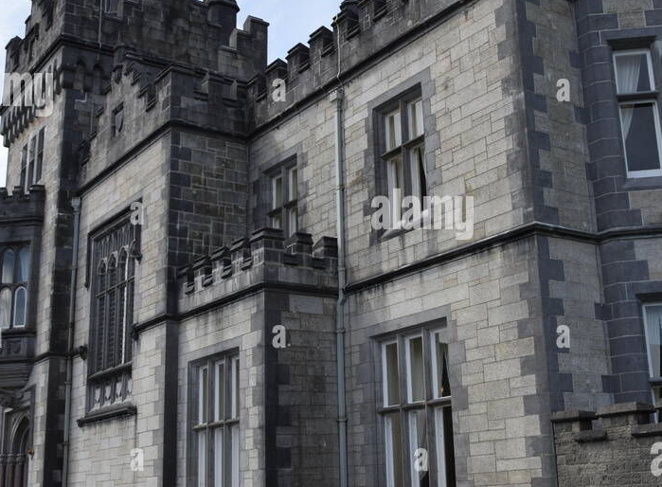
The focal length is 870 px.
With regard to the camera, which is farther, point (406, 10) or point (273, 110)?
point (273, 110)

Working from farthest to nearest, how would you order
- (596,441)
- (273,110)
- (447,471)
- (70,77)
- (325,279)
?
(70,77), (273,110), (325,279), (447,471), (596,441)

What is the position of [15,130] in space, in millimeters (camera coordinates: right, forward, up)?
(-10645, 30943, 3838)

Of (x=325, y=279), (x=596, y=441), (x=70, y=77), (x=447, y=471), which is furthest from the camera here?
(x=70, y=77)

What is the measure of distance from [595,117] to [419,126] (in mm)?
3560

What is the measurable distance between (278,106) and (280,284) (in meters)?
5.78

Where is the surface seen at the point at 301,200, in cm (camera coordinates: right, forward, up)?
(-64, 1959, 96)

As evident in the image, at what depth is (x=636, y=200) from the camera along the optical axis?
14.0m

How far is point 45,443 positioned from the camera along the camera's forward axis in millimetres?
24771

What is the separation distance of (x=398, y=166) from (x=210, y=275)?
4703mm

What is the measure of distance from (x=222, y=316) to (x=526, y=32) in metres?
8.25

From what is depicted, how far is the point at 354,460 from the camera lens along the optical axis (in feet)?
53.4

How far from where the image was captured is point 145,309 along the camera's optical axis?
829 inches

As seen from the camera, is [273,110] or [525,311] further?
[273,110]

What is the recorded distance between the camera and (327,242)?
17.8 metres

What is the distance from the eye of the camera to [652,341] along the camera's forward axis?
44.2ft

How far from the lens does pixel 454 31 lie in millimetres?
15803

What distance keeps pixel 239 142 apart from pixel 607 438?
42.5 feet

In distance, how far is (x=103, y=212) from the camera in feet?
80.3

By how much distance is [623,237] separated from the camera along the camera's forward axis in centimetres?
1387

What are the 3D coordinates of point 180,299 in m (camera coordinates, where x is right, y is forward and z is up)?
(-3.35, 19.99, -1.27)

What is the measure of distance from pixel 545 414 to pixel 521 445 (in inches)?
25.6
